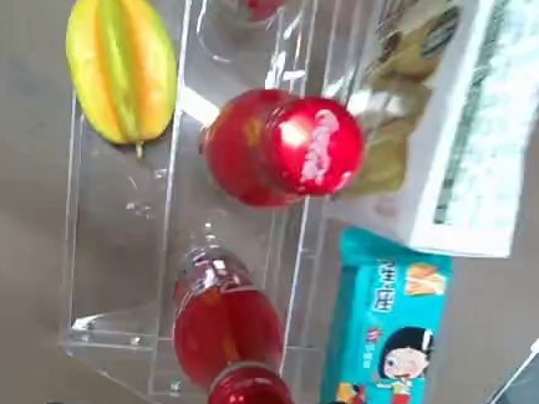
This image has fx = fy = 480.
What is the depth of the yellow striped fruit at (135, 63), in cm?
31.9
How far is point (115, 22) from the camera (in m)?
0.304
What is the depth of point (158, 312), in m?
0.409
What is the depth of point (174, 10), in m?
0.360
